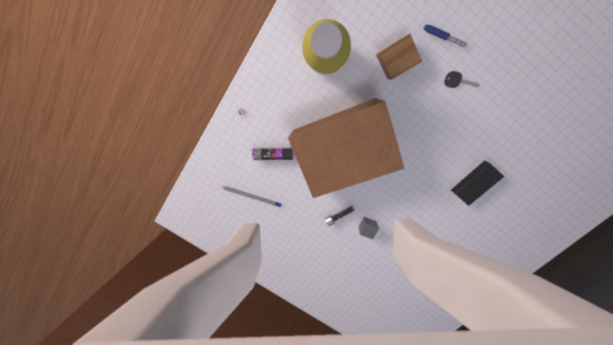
Question: Of the two, the block located at (x=398, y=57) and the cube located at (x=368, y=228), which is closest to the camera?
Answer: block

Question: Of the bolt located at (x=338, y=216) and the bottle located at (x=327, y=46), which lies nearer to the camera?
Answer: bottle

Question: does the pen located at (x=251, y=195) sit further than 29 centimetres away from the lens
True or false?
Answer: true

Question: The battery located at (x=273, y=153) further away than the box located at (x=347, y=148)? True or false?
Answer: true

